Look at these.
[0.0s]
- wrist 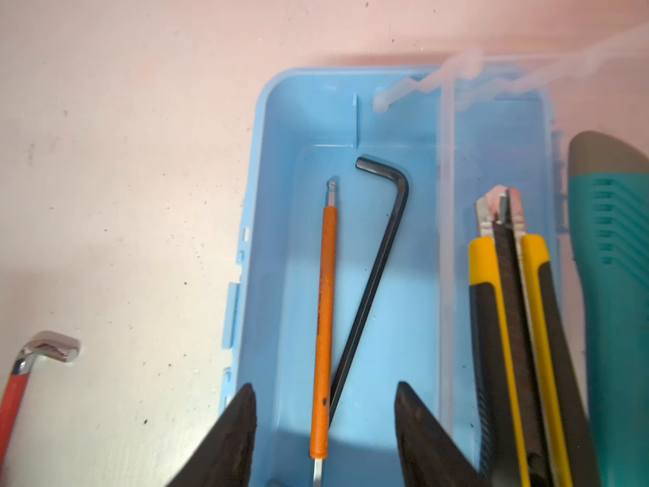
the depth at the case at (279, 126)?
In this image, the depth of the case at (279, 126) is roughly 18.0 cm.

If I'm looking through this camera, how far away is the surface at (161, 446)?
In camera coordinates, the surface at (161, 446) has a depth of 20.7 cm.

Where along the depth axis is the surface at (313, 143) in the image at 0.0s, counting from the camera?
In camera coordinates, the surface at (313, 143) in the image at 0.0s has a depth of 22.4 cm.

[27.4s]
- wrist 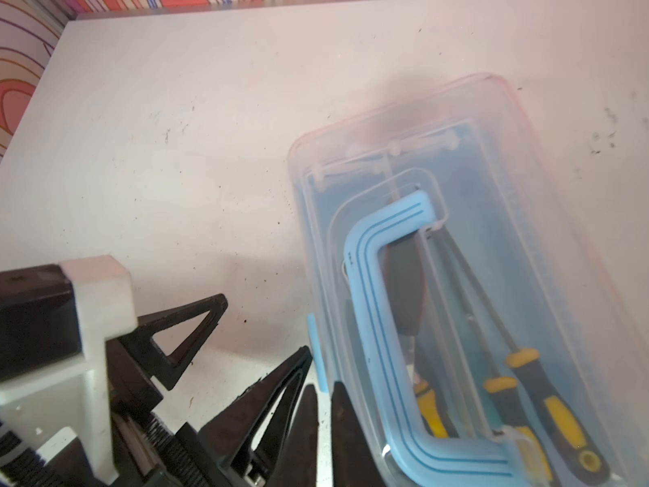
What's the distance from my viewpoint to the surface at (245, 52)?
Seen from the camera, the surface at (245, 52) lies at a depth of 38.1 cm.

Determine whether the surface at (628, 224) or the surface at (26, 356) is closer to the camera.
Looking at the surface at (628, 224) and the surface at (26, 356), what sits nearer the lens is the surface at (26, 356).

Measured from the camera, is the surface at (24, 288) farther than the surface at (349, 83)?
no

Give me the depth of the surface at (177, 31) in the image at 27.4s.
The depth of the surface at (177, 31) in the image at 27.4s is 42.3 cm.

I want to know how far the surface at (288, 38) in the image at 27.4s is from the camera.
The surface at (288, 38) in the image at 27.4s is at a depth of 37.1 cm.

